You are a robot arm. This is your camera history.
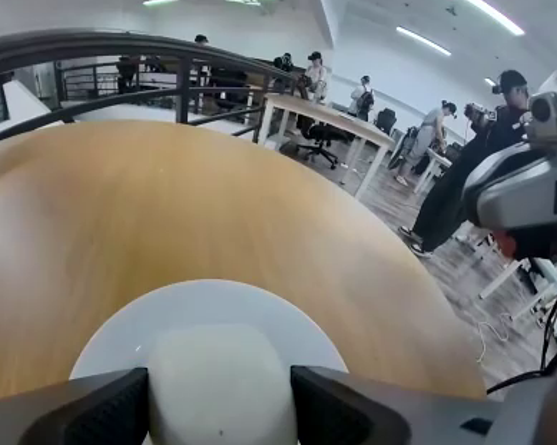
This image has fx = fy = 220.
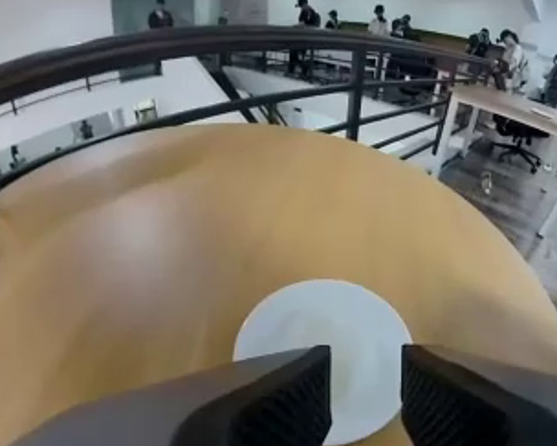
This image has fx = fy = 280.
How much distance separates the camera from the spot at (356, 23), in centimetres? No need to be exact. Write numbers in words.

five hundred fifty-one centimetres

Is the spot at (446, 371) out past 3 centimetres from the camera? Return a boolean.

true

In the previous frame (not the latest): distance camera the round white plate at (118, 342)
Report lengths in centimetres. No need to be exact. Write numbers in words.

eight centimetres

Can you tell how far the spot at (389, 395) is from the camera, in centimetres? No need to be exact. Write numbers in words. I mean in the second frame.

eighteen centimetres

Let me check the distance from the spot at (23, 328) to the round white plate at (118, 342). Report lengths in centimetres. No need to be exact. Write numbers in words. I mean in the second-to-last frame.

seven centimetres

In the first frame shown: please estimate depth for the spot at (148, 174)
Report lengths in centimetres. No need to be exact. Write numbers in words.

twenty-three centimetres

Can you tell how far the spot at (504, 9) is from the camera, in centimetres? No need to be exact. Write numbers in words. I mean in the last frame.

three hundred twenty-seven centimetres

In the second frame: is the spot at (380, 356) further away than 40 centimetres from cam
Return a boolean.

false

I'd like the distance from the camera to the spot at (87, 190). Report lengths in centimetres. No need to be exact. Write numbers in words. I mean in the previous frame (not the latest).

seventeen centimetres

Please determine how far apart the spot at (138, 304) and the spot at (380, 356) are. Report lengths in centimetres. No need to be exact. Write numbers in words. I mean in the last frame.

twenty-four centimetres

